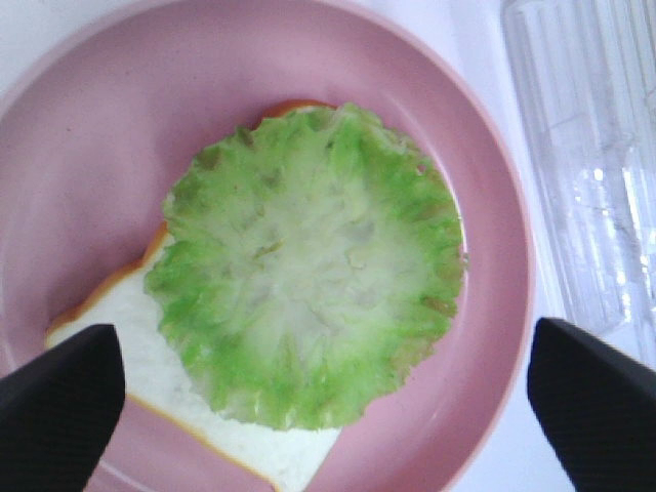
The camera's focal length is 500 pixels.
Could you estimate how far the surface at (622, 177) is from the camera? Estimated at 260 millimeters.
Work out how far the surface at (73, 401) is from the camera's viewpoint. 98 millimeters.
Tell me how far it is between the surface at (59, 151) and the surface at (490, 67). That's roughly 179 millimeters.
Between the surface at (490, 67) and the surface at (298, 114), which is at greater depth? The surface at (490, 67) is the more distant one.
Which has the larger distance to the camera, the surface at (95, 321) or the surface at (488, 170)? The surface at (488, 170) is more distant.
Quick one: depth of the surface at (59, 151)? Approximately 165 millimeters.
